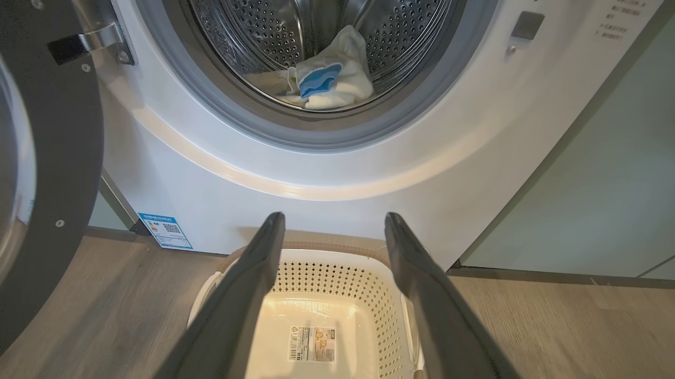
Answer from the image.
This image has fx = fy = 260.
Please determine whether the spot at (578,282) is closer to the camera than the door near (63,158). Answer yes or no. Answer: no
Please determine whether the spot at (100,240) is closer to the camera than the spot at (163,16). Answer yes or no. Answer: no
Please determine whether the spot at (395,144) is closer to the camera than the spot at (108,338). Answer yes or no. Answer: yes
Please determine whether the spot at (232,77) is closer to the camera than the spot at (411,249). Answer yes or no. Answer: no
